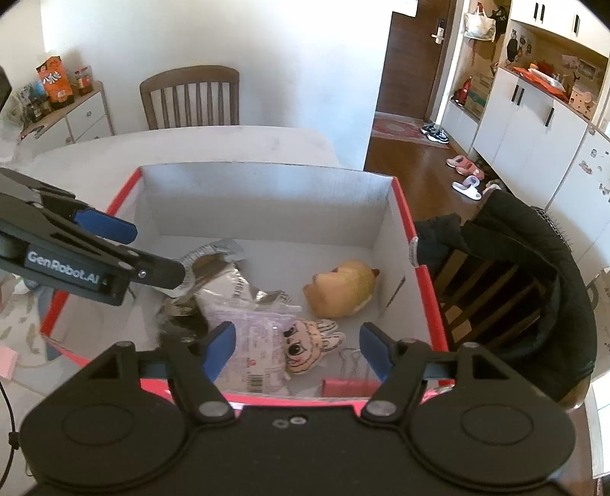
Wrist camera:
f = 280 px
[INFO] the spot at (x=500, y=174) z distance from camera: 168.8cm
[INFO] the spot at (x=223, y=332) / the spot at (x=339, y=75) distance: 122.2cm
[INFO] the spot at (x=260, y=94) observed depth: 107.5cm
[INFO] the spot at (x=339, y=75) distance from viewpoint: 100.9cm
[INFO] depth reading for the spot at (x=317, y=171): 27.2cm
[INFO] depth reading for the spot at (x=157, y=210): 31.0cm
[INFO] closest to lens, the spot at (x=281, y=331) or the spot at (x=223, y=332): the spot at (x=223, y=332)
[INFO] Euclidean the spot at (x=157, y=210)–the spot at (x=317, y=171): 19.5cm
